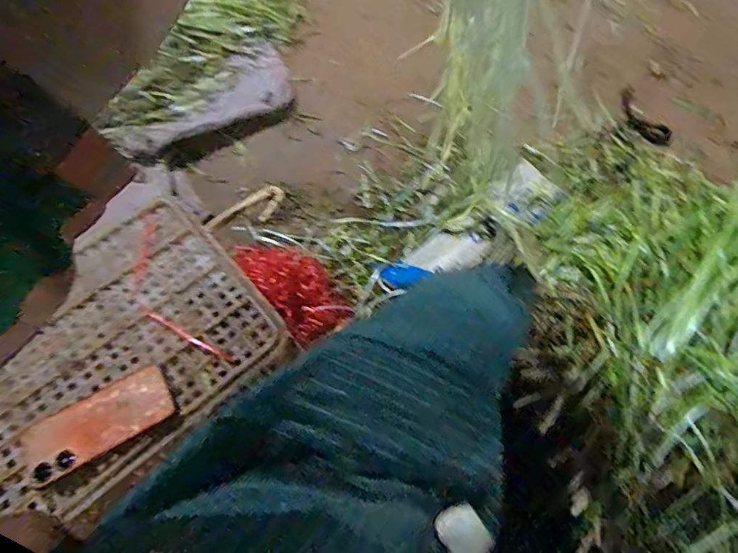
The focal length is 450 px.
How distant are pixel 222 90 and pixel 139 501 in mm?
1043

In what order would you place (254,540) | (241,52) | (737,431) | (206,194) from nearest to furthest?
(254,540), (737,431), (206,194), (241,52)

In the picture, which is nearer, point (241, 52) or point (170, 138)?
point (170, 138)

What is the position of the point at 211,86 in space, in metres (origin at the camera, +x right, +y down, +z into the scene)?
(-0.388, -0.474, 1.166)

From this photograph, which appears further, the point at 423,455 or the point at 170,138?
the point at 170,138

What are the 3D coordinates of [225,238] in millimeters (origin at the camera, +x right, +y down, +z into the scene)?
(-299, -82, 990)

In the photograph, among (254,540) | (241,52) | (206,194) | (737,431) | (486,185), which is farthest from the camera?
(241,52)

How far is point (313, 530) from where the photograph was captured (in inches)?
15.26

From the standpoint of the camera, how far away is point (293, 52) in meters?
1.19

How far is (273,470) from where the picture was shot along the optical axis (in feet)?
1.31

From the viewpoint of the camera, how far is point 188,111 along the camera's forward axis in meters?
1.16

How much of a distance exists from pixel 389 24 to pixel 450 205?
0.49 meters

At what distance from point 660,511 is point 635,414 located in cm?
12.3

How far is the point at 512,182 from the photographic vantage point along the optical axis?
2.948 ft

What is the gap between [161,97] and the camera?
1.15 metres

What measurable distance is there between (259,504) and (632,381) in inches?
16.29

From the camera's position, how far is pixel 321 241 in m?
0.97

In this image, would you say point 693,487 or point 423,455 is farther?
point 693,487

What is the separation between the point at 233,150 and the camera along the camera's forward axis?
110.6 cm

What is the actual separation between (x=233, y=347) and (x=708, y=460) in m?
0.58

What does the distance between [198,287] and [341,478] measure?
1.174ft

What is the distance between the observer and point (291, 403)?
0.41m

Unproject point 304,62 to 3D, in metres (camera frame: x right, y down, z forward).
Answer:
(-0.159, -0.538, 1.151)
